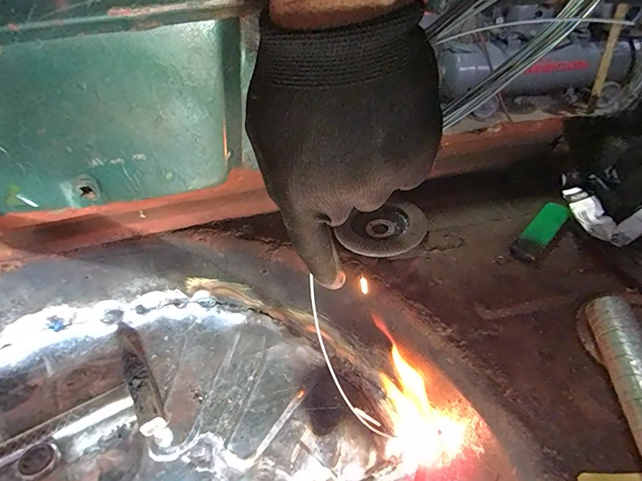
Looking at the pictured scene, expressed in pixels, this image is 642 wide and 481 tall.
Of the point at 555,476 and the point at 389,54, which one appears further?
the point at 555,476

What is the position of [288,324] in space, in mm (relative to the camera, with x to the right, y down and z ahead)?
(-36, 93, 432)

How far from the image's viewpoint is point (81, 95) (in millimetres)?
292

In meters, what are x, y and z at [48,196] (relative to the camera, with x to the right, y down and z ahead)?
(-0.235, -0.038, 0.338)

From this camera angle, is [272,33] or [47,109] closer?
[272,33]

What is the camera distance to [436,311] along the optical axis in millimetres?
310

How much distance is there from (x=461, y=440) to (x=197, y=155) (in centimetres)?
32.0

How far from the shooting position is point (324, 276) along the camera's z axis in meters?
0.247

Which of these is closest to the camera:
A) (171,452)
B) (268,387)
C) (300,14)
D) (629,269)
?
(300,14)

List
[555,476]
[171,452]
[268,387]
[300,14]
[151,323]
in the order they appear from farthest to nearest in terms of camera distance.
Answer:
[151,323], [268,387], [171,452], [555,476], [300,14]

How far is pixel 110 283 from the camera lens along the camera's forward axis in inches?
17.44

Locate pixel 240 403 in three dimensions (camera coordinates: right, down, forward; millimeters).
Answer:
(-82, 165, 397)

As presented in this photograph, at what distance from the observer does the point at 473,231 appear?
0.377m

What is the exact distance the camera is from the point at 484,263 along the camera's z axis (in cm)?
34.6

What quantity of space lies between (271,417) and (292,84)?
0.321 m

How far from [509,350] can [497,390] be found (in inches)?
1.30

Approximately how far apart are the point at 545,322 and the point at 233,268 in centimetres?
29.3

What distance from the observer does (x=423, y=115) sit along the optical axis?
190mm

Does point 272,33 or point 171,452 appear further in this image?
point 171,452

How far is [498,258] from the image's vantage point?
1.150 ft

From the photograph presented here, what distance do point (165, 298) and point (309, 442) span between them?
23.3cm

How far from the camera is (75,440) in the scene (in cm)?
37.7

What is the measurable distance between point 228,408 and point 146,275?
0.174 m
